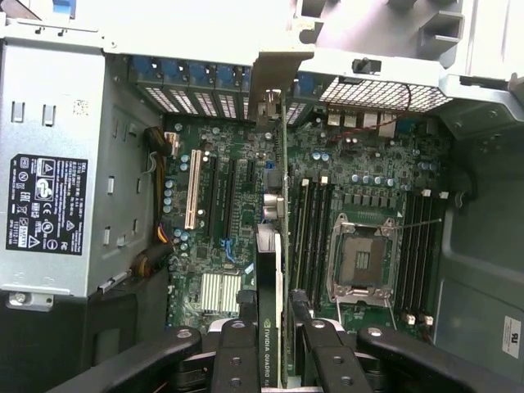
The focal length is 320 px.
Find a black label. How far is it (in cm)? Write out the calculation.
Pixel: (46, 208)
Edges: (43, 251), (49, 157)
Size in the image = sqrt((49 - 43)^2 + (251 - 157)^2) = 94 px
Physical size: about 6.3 cm
Depth = focal length * physical size / size in the image = 320 * 6.3 / 94 = 21.4 cm
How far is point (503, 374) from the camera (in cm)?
27.0
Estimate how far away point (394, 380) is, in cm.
10.2
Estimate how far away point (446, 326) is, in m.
0.351
